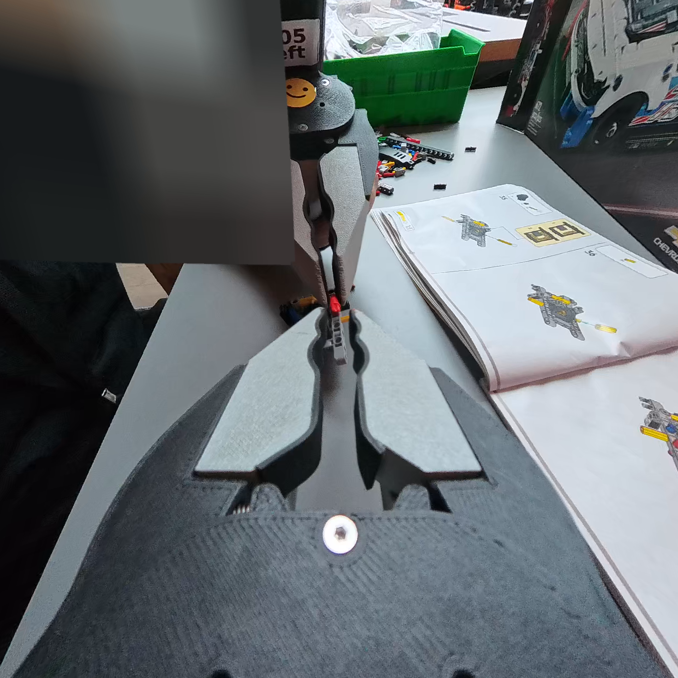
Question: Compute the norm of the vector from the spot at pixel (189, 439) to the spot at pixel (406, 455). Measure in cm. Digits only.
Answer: 5.3

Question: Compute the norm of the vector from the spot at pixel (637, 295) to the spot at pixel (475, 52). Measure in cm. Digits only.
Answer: 50.2

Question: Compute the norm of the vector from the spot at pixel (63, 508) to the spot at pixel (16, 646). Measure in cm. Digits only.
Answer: 9.7

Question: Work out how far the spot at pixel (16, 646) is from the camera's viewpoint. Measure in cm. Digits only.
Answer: 13.6

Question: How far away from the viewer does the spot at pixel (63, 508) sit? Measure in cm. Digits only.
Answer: 21.5

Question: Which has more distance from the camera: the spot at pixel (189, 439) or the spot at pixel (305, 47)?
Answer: spot at pixel (305, 47)

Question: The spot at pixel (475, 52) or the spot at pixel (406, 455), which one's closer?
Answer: spot at pixel (406, 455)

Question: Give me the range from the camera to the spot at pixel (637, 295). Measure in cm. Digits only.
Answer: 22.5

